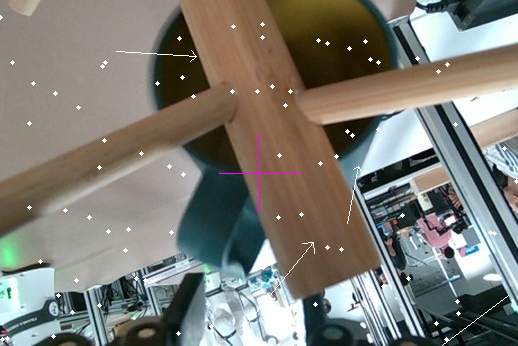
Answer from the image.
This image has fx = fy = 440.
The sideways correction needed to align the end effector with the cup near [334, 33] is 1.2 in right.
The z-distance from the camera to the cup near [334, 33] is 6.1 in.
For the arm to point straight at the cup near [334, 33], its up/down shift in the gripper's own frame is 4.1 in up.
